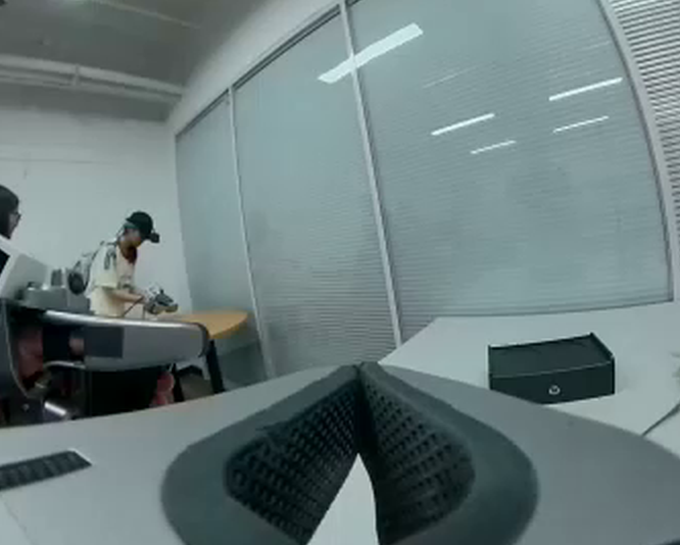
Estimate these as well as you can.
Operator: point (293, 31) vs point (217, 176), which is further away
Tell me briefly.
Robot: Point (217, 176) is further away.
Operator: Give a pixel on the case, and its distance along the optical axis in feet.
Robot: (552, 366), 1.8 ft
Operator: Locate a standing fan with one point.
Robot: I don't see a standing fan.
